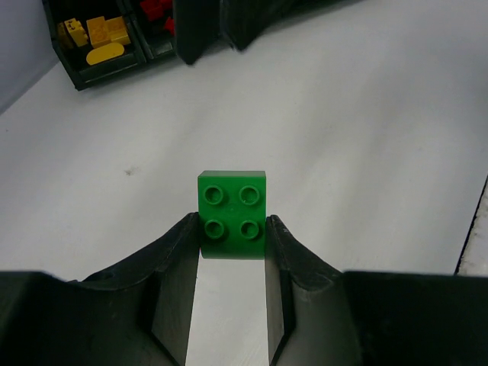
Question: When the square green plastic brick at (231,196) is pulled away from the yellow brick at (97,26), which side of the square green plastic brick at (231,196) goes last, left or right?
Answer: left

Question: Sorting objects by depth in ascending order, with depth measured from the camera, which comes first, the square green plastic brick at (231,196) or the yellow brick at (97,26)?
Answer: the square green plastic brick

